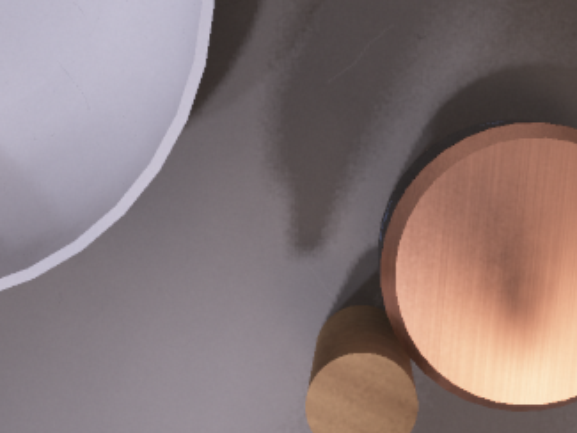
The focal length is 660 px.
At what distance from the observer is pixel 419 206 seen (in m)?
0.179

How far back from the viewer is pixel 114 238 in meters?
0.227

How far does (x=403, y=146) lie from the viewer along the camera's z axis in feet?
0.692

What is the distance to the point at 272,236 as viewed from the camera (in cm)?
22.1

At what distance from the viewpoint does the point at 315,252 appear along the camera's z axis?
22.0 centimetres

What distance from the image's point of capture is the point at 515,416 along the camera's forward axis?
8.78 inches

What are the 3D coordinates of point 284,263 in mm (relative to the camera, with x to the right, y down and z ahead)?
(-1, 15, 222)

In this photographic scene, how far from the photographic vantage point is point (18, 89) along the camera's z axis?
21.7 cm

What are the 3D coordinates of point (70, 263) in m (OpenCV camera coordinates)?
(-0.070, 0.015, 0.230)

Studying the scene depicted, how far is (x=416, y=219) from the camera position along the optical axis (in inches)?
7.07

